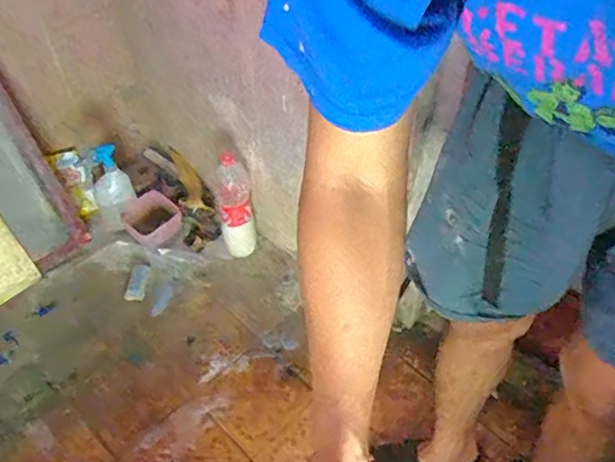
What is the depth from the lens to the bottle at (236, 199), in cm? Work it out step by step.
Edge pixels: (228, 153), (242, 257)
True span parallel to the image plane ≈ 26.0 cm
Span in the image = √((242 − 228)² + (257 − 153)²) = 105 px
Focal length ≈ 560 px
Distance = focal length × true span ÷ span in the image = 560 × 26.0 ÷ 105 = 138.7 cm
